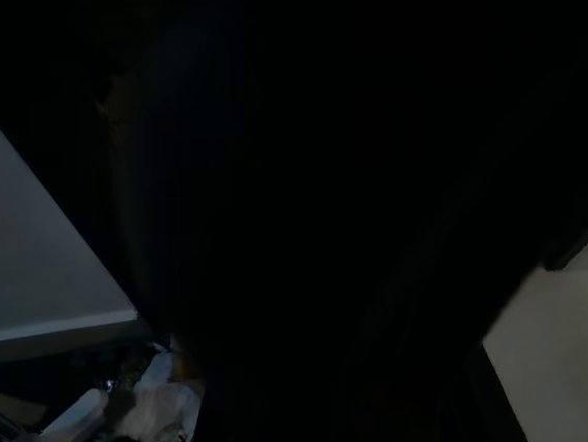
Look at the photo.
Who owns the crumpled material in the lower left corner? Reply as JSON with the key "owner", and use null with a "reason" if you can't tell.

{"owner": null, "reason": "A photo can't show who owns it."}

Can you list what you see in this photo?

A big dark shape, pale wall-like surfaces, crumpled whitish material

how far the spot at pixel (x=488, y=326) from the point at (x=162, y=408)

About 28 inches

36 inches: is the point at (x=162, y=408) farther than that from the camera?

No

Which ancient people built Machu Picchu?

The Inca

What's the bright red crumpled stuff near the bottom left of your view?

The crumpled stuff at the bottom left isn't bright red; it looks whitish or pale grey.

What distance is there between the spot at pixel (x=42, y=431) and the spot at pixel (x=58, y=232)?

About 13 inches

